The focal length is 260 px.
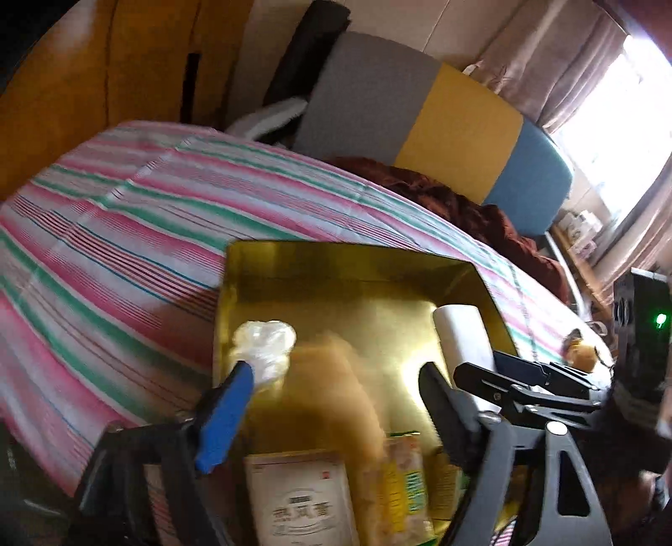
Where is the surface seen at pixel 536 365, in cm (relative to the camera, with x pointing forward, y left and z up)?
(15.8, -16.6, -5.8)

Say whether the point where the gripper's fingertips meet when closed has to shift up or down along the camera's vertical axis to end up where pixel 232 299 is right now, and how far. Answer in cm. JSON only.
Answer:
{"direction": "up", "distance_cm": 3.1}

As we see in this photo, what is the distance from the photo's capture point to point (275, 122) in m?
0.581

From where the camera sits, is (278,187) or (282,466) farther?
(278,187)

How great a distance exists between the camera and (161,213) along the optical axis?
24.7cm

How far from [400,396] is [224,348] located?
0.508 ft

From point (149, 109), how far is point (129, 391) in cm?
91.6

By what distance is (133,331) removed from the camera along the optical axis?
169 mm

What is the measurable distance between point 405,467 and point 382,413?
0.057m

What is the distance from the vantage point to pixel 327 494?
4.20 inches

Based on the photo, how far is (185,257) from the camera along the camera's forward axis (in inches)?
8.94

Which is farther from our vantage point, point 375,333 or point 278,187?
point 278,187

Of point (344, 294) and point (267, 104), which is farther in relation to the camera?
point (267, 104)

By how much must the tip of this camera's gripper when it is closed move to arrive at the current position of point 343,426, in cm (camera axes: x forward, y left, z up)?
(0.5, -0.6, -4.2)

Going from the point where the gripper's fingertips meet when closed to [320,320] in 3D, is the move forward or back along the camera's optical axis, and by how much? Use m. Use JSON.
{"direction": "forward", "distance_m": 0.104}

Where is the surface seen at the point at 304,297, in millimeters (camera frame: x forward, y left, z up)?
(243, 28, -2)

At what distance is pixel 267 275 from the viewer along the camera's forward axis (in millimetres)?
235

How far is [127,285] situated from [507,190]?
3.668ft

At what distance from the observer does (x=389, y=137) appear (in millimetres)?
762

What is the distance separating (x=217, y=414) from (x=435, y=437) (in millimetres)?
203

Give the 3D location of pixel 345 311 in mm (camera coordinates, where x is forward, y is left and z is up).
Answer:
(249, -11, -16)

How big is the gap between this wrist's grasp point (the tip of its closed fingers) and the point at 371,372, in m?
0.102

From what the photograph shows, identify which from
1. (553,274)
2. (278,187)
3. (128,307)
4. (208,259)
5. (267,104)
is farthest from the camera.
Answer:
(267,104)

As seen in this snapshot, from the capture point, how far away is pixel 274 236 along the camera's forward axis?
0.279 m

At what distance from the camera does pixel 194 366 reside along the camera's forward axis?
0.576 feet

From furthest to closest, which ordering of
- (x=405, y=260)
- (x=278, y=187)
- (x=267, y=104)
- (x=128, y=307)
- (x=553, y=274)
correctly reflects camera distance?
(x=267, y=104), (x=553, y=274), (x=278, y=187), (x=405, y=260), (x=128, y=307)

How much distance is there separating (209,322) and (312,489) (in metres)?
0.154
